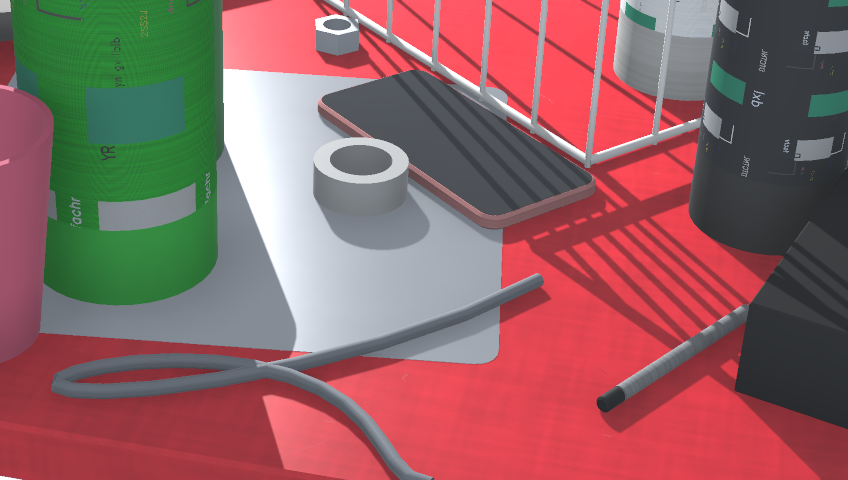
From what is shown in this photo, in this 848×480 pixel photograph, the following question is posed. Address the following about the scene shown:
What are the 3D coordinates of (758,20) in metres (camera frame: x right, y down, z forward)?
(0.155, -0.102, 0.803)

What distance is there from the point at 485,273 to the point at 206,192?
5.50 inches

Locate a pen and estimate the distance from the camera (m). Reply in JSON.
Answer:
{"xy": [672, 359], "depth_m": 0.767}

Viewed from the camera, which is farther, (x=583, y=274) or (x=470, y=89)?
(x=470, y=89)

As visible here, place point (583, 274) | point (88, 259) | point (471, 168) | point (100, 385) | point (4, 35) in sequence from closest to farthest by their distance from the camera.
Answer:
point (100, 385) < point (88, 259) < point (583, 274) < point (471, 168) < point (4, 35)

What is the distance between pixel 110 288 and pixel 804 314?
30.9cm

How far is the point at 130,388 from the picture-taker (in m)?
0.732

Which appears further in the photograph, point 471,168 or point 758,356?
point 471,168

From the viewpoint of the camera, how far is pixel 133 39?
0.727 m

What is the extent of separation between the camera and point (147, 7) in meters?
0.722

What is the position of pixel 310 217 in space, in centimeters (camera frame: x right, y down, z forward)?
(-5.7, -1.1, 86.9)

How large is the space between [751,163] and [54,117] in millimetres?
330

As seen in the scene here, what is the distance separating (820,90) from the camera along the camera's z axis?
0.812 m

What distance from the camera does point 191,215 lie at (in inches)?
31.08

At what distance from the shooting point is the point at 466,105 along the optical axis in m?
0.964

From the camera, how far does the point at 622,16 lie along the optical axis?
100.7 centimetres

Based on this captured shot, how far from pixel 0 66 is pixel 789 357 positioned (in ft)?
1.634

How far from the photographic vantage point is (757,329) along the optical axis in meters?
0.740
